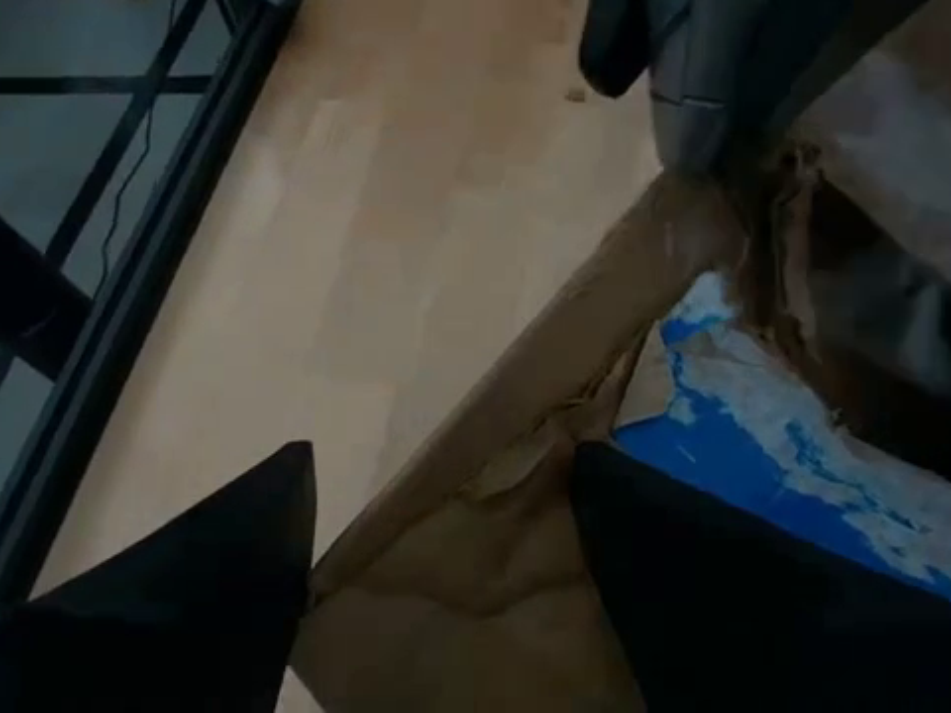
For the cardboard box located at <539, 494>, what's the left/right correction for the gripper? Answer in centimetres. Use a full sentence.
The horizontal offset in the image from the tool tip to the cardboard box located at <539, 494> is 1.6 cm right.
